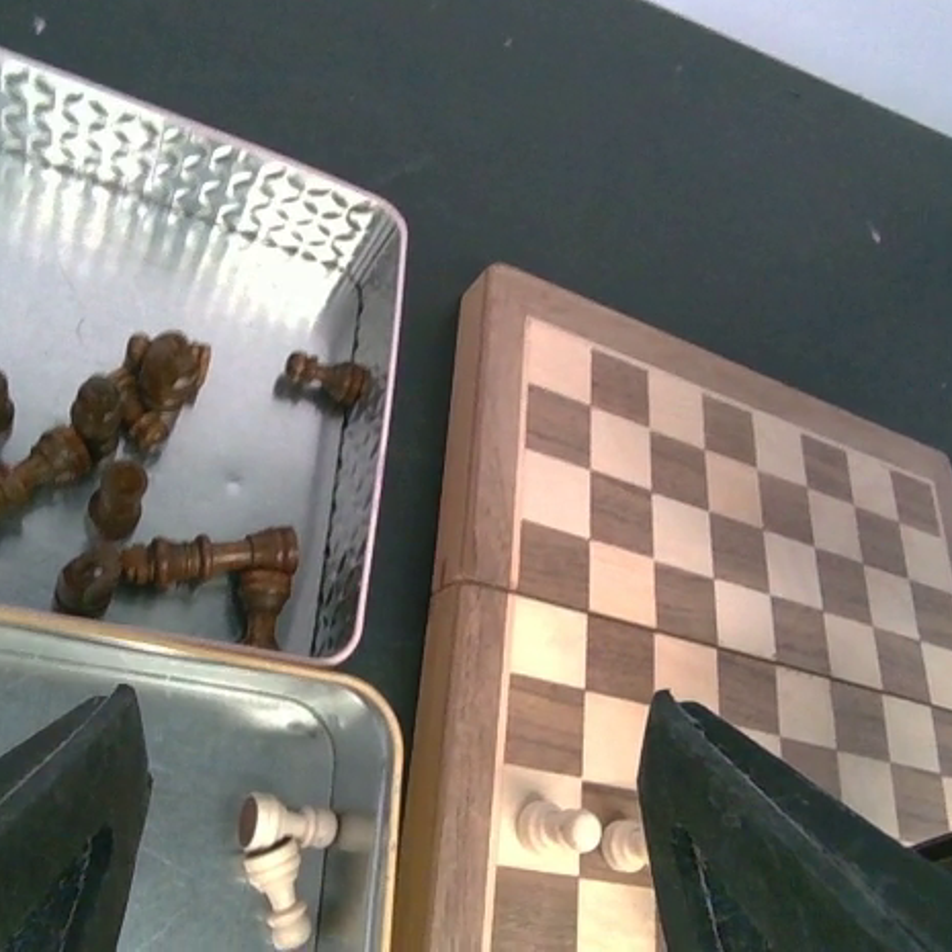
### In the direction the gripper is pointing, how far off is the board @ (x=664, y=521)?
approximately 0.214 meters

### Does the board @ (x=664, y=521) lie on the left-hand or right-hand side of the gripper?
right

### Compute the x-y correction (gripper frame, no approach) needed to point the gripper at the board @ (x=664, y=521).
right by 0.107 meters, down by 0.090 meters

